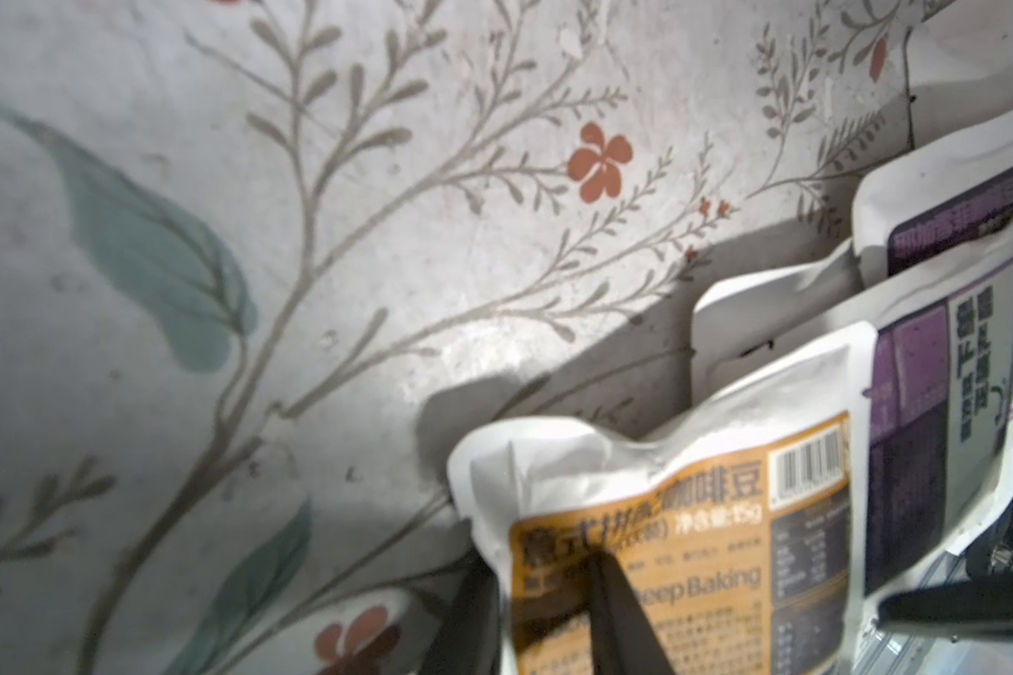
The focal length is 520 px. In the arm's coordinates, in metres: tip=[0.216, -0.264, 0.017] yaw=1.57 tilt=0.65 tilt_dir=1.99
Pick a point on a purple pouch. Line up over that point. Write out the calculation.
Purple pouch: at (919, 416)
Spot straight below the gripper: (540, 578)
Gap right in the picture ≈ 0.097 m
Gap up in the picture ≈ 0.013 m
Picture right, in the arm's axes = (cos(yaw), sin(yaw)) = (cos(1.57), sin(1.57)) = (0.001, 1.000)
Picture up, in the arm's axes = (-sin(yaw), cos(yaw)) = (-1.000, 0.001)
Move = gap right × picture right + gap up × picture up = 0.097 × (0.001, 1.000) + 0.013 × (-1.000, 0.001) = (-0.013, 0.097) m
Goal = tip + move = (0.216, -0.264) + (-0.013, 0.097) = (0.203, -0.167) m
Distance to move = √((-0.013)² + 0.097²) = 0.098 m
Lined up before moving (within 0.02 m)? 0.098 ≥ 0.02, so no
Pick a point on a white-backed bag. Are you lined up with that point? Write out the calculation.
White-backed bag: at (991, 27)
Spot straight below the gripper: (540, 578)
Gap right in the picture ≈ 0.161 m
Gap up in the picture ≈ 0.107 m
Picture right, in the arm's axes = (cos(yaw), sin(yaw)) = (cos(1.57), sin(1.57)) = (0.001, 1.000)
Picture up, in the arm's axes = (-sin(yaw), cos(yaw)) = (-1.000, 0.001)
Move = gap right × picture right + gap up × picture up = 0.161 × (0.001, 1.000) + 0.107 × (-1.000, 0.001) = (-0.107, 0.161) m
Goal = tip + move = (0.216, -0.264) + (-0.107, 0.161) = (0.109, -0.103) m
Distance to move = √((-0.107)² + 0.161²) = 0.193 m
Lined up (within 0.02 m)? 0.193 ≥ 0.02, so no
